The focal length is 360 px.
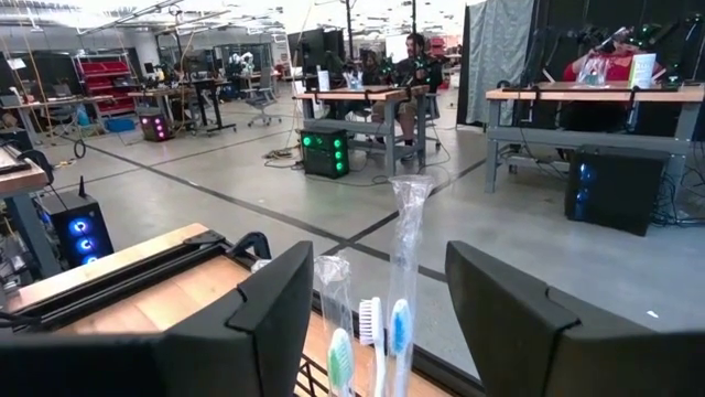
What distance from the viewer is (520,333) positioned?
6.9cm

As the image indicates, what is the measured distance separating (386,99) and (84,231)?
2463mm

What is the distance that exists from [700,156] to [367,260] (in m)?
2.303

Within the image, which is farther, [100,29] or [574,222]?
[100,29]

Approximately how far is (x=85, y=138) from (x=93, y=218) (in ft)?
17.306

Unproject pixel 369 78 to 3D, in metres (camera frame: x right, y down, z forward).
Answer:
(0.189, -1.175, 3.607)

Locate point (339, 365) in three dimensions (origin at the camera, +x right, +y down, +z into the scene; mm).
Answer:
(-6, 95, 199)

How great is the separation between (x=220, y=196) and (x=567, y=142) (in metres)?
2.940

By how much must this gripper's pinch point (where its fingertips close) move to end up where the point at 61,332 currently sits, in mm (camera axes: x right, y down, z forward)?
(-424, 177, 397)

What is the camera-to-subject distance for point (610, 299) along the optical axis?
1698 mm

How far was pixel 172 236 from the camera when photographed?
762 mm

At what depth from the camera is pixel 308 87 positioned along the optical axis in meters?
3.780

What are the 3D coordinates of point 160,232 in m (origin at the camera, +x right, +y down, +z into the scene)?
(-1.478, 0.285, 2.760)

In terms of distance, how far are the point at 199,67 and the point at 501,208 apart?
5.391 m

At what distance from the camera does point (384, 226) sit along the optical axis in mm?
2598

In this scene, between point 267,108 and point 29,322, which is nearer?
point 29,322

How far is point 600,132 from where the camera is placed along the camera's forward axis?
2.488 meters

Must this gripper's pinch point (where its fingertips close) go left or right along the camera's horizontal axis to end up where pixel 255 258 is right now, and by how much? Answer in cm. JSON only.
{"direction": "left", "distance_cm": 18.1}

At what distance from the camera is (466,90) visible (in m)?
5.137

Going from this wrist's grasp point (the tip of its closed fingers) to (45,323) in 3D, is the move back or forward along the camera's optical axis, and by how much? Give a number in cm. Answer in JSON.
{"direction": "forward", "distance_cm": 39.1}

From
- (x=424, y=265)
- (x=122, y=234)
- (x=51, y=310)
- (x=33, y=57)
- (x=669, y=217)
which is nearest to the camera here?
(x=51, y=310)

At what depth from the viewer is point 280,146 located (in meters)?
5.076

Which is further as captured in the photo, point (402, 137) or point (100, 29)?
point (100, 29)

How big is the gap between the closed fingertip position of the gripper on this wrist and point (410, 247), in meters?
0.108

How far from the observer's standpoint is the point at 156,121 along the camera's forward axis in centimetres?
580.4

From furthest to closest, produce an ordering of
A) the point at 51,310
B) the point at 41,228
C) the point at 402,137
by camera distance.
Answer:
the point at 402,137, the point at 41,228, the point at 51,310

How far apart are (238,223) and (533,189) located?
2.457 meters
